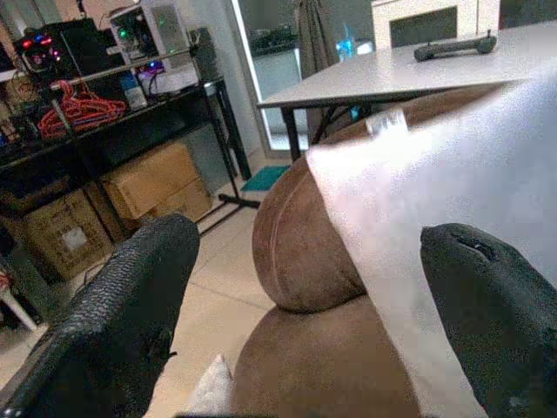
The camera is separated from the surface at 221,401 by 65.4 centimetres.
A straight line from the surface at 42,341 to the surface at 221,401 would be 68.3 centimetres long.
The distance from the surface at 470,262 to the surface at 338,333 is 62.8 centimetres.
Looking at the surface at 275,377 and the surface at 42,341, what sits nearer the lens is the surface at 42,341.
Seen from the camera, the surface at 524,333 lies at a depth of 6.4 centimetres.
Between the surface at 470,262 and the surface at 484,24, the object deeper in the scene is the surface at 484,24.
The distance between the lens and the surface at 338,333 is 66.3 centimetres.
